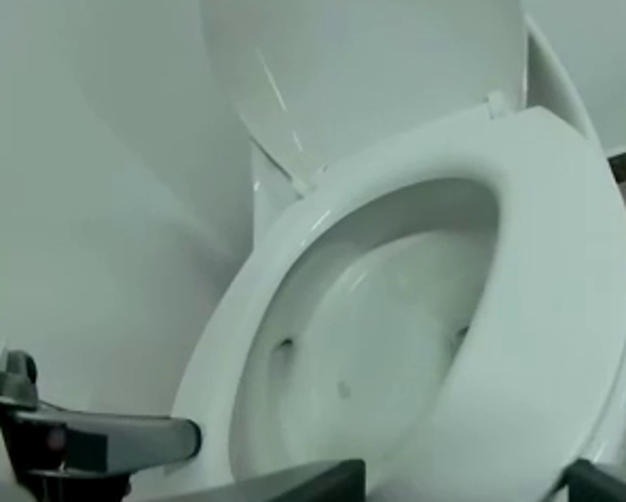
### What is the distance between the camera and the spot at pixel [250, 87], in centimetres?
It's about 43.0 centimetres away.

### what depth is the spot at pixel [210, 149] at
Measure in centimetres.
Maybe 86.3 centimetres.

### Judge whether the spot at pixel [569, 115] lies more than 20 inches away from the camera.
No

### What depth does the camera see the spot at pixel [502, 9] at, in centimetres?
Approximately 24.9 centimetres.

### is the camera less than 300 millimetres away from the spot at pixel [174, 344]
No

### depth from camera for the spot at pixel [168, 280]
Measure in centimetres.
The spot at pixel [168, 280] sits about 86.1 centimetres away.

